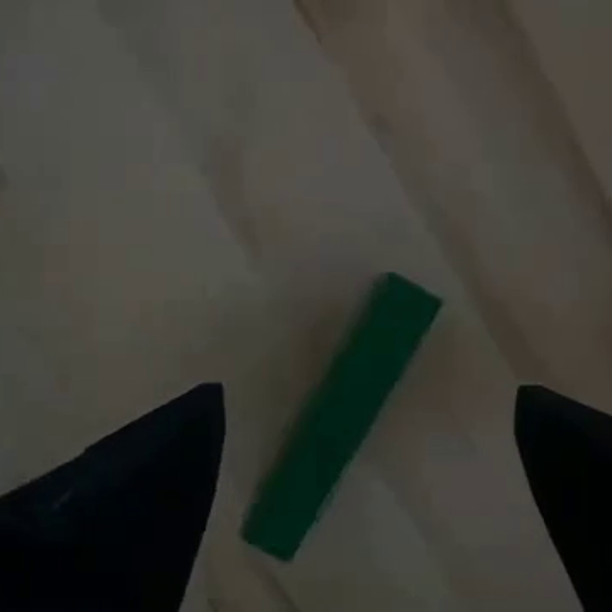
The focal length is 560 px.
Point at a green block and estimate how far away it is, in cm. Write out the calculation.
Pixel: (374, 356)
Endpoints: (261, 548), (414, 285)
Span in pixels = sqrt((414 - 261)^2 + (548 - 285)^2) = 304 px
Actual span ≈ 7.7 cm
Depth = focal length * actual span / span in pixels = 560 * 7.7 / 304 = 14.2 cm
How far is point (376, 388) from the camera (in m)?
0.138
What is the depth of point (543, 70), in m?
0.150
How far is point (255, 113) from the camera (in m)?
0.152
